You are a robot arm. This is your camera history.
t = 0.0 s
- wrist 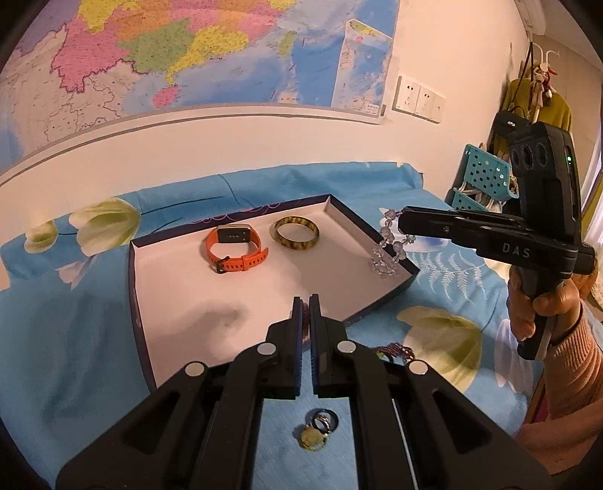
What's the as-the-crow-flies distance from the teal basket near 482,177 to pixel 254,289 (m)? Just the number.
0.998
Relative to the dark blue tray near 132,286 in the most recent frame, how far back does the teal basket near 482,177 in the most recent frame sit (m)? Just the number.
0.549
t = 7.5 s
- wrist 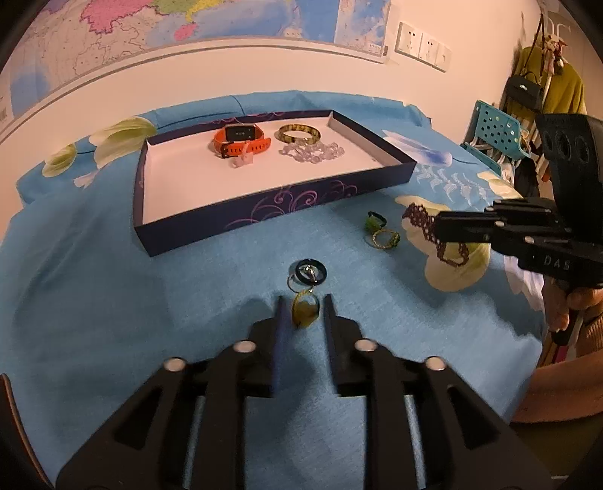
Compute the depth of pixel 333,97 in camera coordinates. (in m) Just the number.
0.408
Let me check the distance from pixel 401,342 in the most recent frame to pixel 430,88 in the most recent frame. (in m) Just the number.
0.725
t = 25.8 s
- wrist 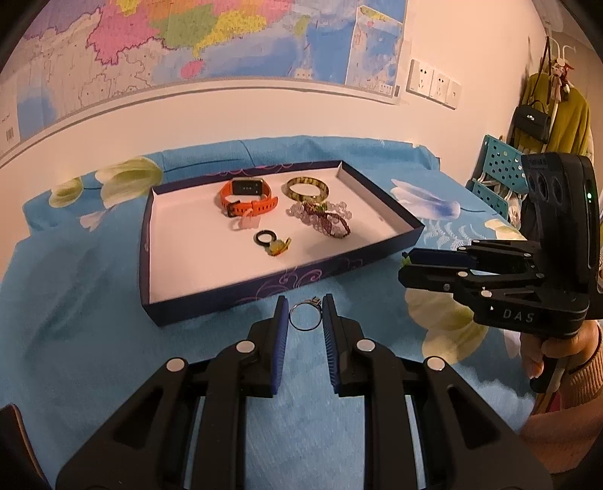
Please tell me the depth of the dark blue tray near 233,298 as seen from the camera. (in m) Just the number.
0.171
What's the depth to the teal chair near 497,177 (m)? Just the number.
0.687
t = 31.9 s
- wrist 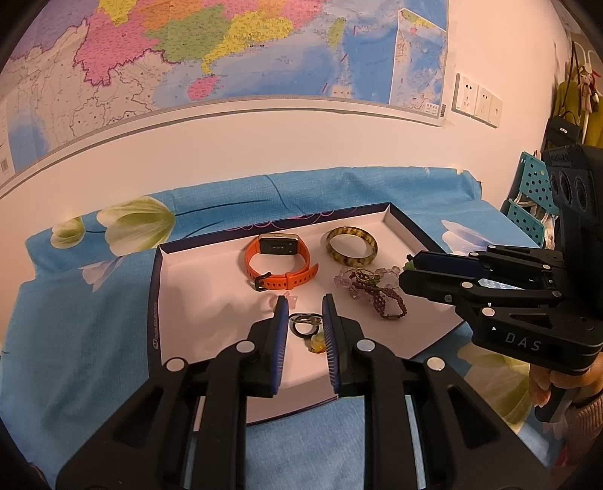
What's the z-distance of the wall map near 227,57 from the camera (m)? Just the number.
0.199
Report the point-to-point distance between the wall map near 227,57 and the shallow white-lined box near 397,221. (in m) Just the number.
0.307
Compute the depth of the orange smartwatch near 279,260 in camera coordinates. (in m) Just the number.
0.247
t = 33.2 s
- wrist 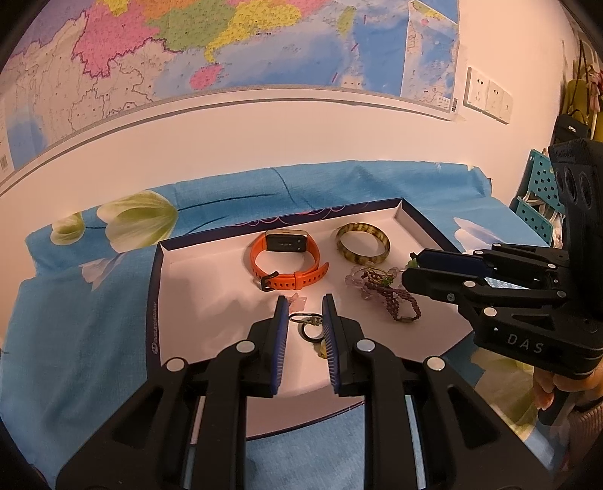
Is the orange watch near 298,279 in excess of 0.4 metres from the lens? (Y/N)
N.
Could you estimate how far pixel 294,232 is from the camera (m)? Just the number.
0.229
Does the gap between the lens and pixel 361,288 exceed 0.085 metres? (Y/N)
Y.
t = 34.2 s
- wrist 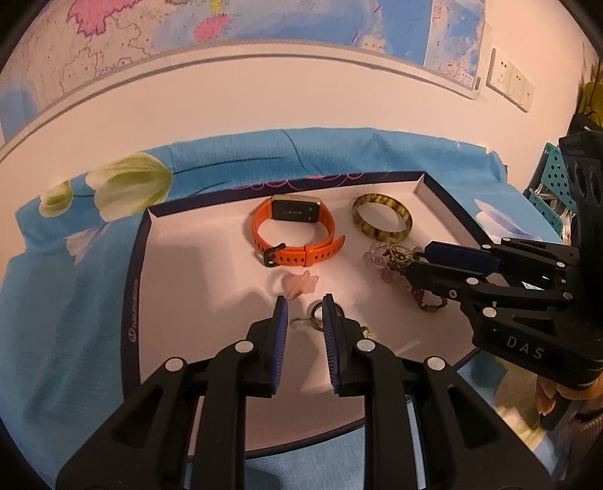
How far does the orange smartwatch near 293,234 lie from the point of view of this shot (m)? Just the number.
0.195
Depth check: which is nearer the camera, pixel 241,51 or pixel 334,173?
pixel 241,51
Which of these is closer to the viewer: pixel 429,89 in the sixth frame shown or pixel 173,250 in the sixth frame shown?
pixel 173,250 in the sixth frame shown
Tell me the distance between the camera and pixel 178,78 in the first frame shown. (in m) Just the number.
0.213
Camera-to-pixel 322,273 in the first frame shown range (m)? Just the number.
0.271
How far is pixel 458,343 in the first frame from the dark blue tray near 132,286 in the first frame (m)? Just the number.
0.360
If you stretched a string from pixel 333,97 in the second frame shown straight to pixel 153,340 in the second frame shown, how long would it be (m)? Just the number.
0.490
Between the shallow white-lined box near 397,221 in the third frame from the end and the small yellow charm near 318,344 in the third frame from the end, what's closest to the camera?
small yellow charm
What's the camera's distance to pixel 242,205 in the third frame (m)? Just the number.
0.258
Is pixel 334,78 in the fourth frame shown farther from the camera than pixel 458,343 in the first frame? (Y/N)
Y.
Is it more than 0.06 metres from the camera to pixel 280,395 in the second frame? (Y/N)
Y.
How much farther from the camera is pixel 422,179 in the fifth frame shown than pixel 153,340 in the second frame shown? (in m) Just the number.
0.262
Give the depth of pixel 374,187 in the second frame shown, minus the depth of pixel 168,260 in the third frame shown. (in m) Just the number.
0.035
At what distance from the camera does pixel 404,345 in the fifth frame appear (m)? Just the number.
0.166
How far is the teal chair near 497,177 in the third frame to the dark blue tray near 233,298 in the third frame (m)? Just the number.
1.059
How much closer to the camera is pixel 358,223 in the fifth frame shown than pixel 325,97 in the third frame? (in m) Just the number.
0.104
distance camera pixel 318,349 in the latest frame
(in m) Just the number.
0.133
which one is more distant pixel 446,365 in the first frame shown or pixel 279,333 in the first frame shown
pixel 446,365 in the first frame shown
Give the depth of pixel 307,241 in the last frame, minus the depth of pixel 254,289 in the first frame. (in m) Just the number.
-0.046
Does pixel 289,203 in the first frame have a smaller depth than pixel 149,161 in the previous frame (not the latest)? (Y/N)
N.
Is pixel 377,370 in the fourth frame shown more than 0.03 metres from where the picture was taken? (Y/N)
Y.
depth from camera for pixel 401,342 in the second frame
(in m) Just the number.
0.133
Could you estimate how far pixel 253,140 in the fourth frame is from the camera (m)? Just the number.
0.284
